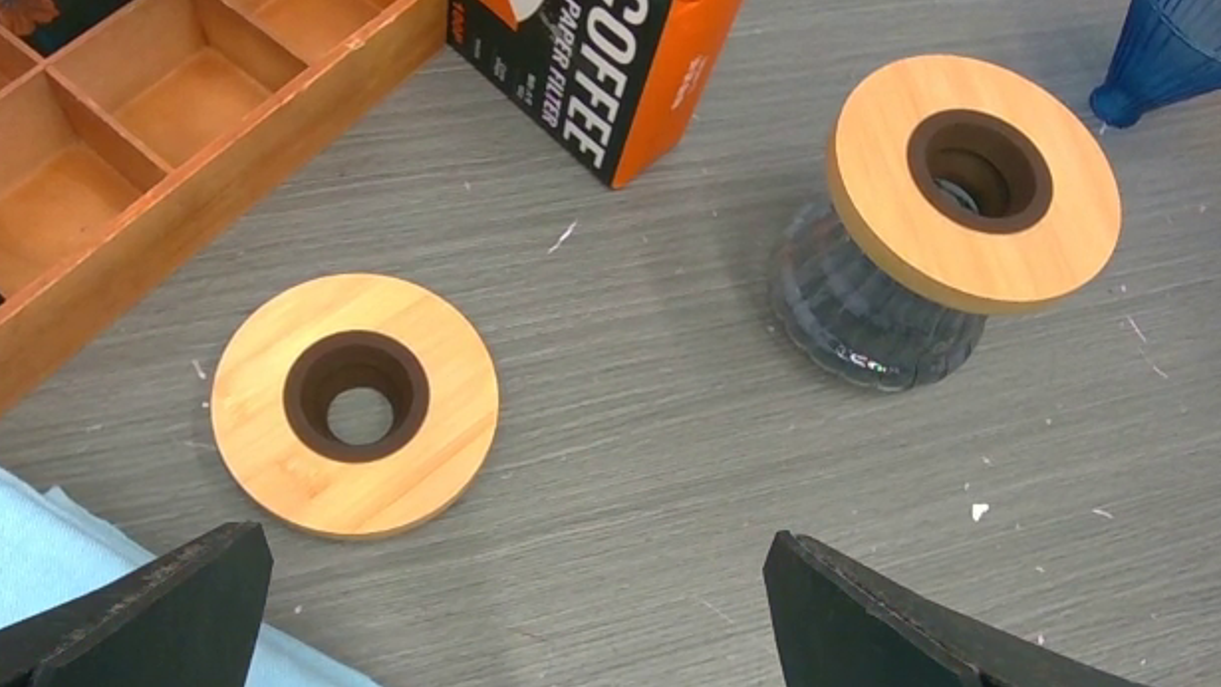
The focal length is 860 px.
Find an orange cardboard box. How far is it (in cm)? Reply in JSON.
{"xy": [592, 38], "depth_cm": 38.1}
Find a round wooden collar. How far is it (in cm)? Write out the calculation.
Location: (348, 332)
Edge pixels: (211, 406), (497, 406)
Size in the image = 497 - 211 = 286 px
Real size ≈ 11.9 cm
Distance from the camera = focal length · real size / size in the image = 860 · 11.9 / 286 = 35.8 cm
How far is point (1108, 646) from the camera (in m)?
0.391
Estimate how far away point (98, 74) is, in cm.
40.2
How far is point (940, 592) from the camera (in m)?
0.390
